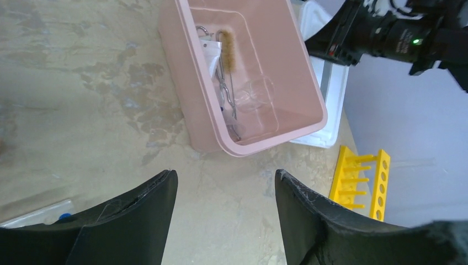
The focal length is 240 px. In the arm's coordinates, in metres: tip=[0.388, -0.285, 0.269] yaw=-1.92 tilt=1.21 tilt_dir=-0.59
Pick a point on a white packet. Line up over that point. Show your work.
White packet: at (210, 46)
Going straight down, the gripper lands at: (141, 195)
Gap right in the image ≈ 0.068 m
Gap up in the image ≈ 0.245 m
Image right, in the arm's axes = (cos(yaw), sin(yaw)) = (cos(-1.92), sin(-1.92)) = (-0.342, -0.940)
Image up, in the arm's axes = (-sin(yaw), cos(yaw)) = (0.940, -0.342)
Move = gap right × image right + gap up × image up = 0.068 × (-0.342, -0.940) + 0.245 × (0.940, -0.342) = (0.207, -0.148) m
New position = tip + move = (0.388, -0.285) + (0.207, -0.148) = (0.595, -0.433) m
Distance to move = √(0.207² + (-0.148)²) = 0.254 m
Lined up before moving (within 0.02 m)? 0.254 ≥ 0.02, so no
